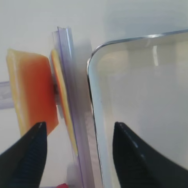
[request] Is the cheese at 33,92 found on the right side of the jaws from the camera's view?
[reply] no
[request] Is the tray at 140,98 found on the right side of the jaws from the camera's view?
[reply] yes
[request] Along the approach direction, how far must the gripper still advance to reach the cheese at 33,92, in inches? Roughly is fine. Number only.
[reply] 2
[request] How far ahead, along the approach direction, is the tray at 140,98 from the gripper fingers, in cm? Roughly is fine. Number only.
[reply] 10
